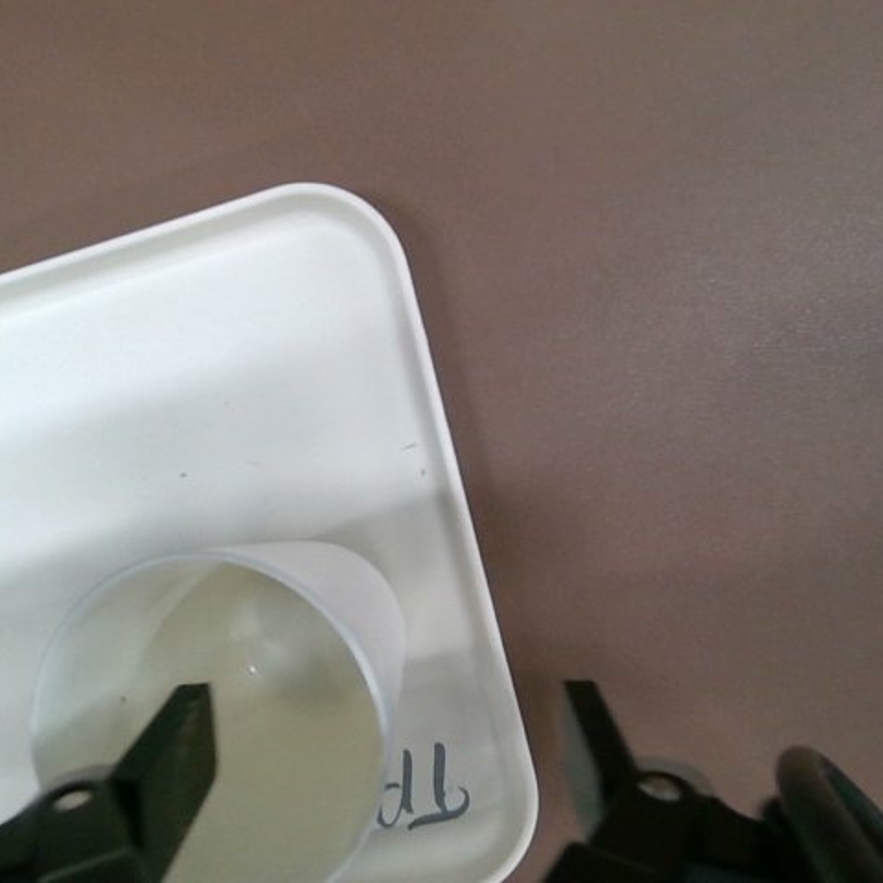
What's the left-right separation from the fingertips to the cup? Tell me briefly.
That's 33 millimetres left.
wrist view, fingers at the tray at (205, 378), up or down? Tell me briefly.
Up from the camera's view.
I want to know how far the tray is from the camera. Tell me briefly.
That's 230 millimetres.
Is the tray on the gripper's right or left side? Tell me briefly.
Going by the photo, left.
